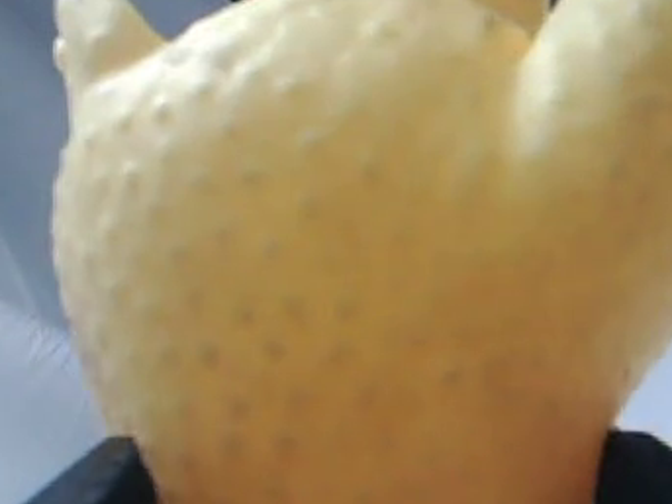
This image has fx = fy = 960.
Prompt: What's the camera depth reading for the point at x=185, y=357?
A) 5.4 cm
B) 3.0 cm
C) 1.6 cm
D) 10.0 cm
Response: D

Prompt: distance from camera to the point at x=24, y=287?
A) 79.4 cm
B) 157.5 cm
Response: A

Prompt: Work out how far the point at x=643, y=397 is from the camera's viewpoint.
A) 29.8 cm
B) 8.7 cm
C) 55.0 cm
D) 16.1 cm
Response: C

